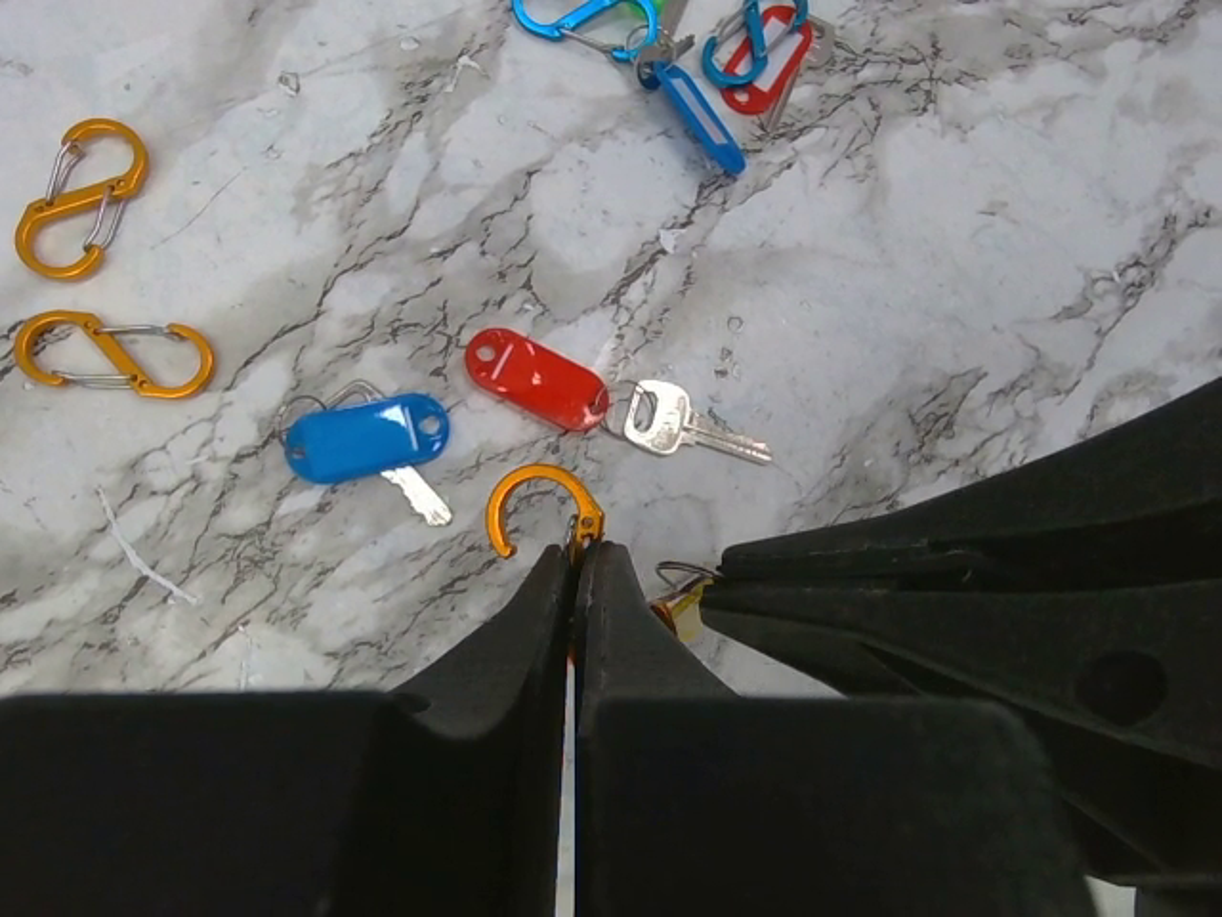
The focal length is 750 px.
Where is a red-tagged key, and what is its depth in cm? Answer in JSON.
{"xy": [516, 367], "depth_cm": 24.0}
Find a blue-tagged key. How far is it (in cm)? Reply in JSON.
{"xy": [358, 440], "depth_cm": 22.4}
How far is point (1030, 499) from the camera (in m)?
0.099
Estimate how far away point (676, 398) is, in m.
0.254
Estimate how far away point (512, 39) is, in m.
0.258
